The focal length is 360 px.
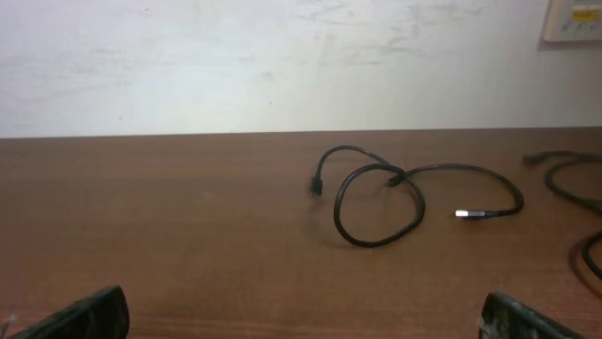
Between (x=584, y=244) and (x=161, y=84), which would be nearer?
(x=584, y=244)

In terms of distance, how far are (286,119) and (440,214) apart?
1.031ft

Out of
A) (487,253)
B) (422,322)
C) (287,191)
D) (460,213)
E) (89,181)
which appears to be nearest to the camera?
(422,322)

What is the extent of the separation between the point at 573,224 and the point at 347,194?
247mm

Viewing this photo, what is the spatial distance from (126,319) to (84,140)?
25.32 inches

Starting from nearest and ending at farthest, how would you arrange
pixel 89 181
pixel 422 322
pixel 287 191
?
pixel 422 322 < pixel 287 191 < pixel 89 181

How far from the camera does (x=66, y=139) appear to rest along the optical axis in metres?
0.648

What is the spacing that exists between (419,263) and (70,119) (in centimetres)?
62.2

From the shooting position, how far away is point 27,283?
341 mm

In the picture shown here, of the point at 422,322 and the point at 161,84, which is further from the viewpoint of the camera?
the point at 161,84

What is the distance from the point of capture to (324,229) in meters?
0.391

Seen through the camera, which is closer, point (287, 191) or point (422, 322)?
point (422, 322)

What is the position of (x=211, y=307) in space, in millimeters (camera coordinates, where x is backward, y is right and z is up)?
(-306, -76, -117)

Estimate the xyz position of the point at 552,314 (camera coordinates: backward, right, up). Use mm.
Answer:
(-280, 201, -116)

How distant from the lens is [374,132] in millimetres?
615

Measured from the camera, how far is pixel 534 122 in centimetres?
60.6

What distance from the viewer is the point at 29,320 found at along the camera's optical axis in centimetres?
30.2

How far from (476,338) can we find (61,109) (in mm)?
696

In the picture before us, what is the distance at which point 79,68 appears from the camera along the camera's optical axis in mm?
595

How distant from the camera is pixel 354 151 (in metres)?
0.554

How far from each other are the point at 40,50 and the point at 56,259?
0.389 metres

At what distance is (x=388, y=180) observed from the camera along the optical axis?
0.473 meters

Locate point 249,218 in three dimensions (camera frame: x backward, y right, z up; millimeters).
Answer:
(-414, -58, -56)
